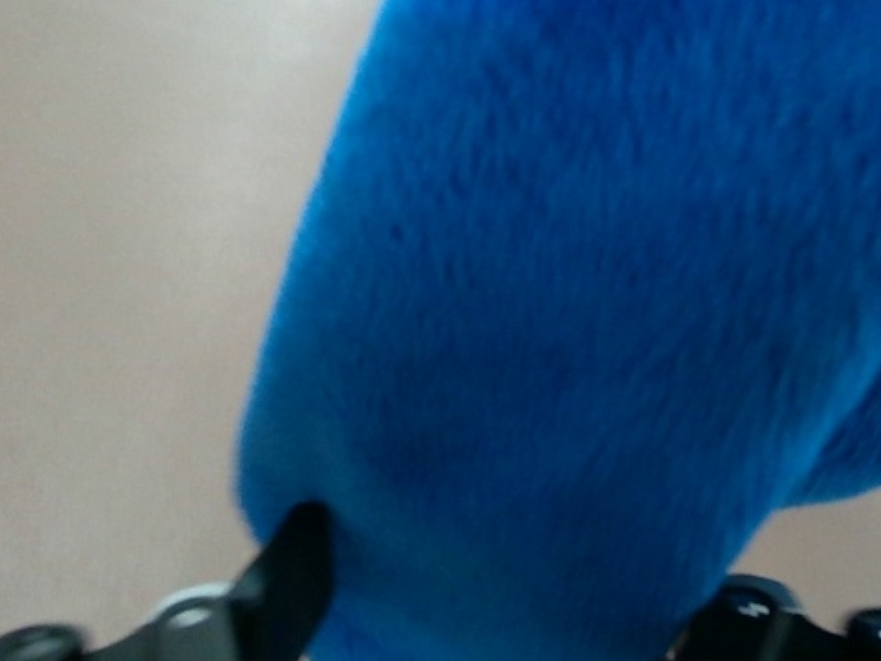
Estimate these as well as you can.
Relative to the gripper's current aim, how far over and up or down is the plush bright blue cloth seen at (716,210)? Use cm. right by 3.4, up by 7.4
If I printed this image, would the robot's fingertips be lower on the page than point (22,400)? yes
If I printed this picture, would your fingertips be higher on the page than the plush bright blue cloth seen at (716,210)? no
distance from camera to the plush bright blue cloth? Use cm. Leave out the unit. 9.4
